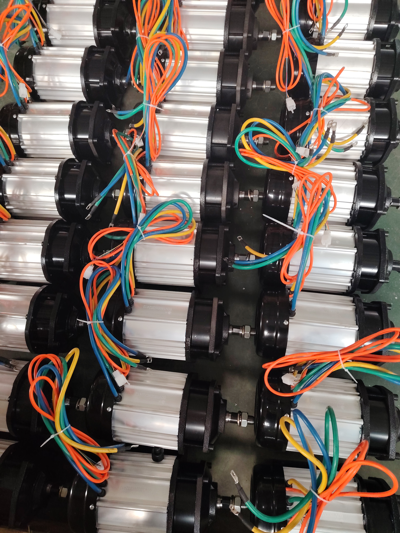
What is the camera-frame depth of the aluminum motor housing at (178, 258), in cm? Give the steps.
Opposite edges: (133, 249), (234, 257)
True size across the view ≈ 22.4 cm
Apparent size = √((234 − 133)² + (257 − 249)²) = 101 px
Focal length ≈ 370 px
Depth = focal length × true size / apparent size = 370 × 22.4 / 101 = 82.1 cm
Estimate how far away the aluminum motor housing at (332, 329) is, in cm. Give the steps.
Opposite edges: (255, 325), (393, 325)
True size across the view ≈ 26.3 cm
Apparent size = 393 − 255 = 138 px
Depth = focal length × true size / apparent size = 370 × 26.3 / 138 = 70.5 cm
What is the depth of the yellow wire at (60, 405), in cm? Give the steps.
Opposite edges: (61, 358), (102, 460)
True size across the view ≈ 19.4 cm
Apparent size = √((102 − 61)² + (460 − 358)²) = 110 px
Depth = focal length × true size / apparent size = 370 × 19.4 / 110 = 65.3 cm
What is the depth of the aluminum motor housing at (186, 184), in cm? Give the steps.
Opposite edges: (152, 182), (238, 195)
True size across the view ≈ 20.3 cm
Apparent size = √((238 − 152)² + (195 − 182)²) = 87 px
Depth = focal length × true size / apparent size = 370 × 20.3 / 87 = 86.3 cm
